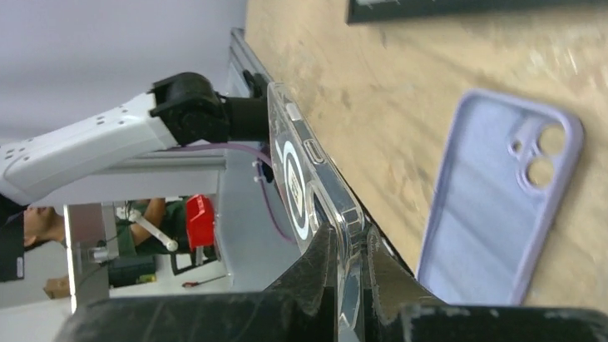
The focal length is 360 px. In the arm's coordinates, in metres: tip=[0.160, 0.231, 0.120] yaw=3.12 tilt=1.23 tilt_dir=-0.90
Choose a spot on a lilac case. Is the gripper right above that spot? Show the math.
Lilac case: pixel (492, 210)
Going straight down, the gripper lands at: (514, 233)
Offset right in the image ≈ -0.014 m
Offset up in the image ≈ 0.012 m
Image right, in the arm's axes = (cos(yaw), sin(yaw)) = (cos(3.12), sin(3.12)) = (-1.000, 0.022)
Image up, in the arm's axes = (-sin(yaw), cos(yaw)) = (-0.022, -1.000)
Move = offset right × image right + offset up × image up = -0.014 × (-1.000, 0.022) + 0.012 × (-0.022, -1.000) = (0.014, -0.012) m
Target = tip + move = (0.160, 0.231) + (0.014, -0.012) = (0.174, 0.219) m
Length of the move = √(0.014² + (-0.012)²) = 0.018 m
Lined up (within 0.02 m)? 0.018 < 0.02, so yes
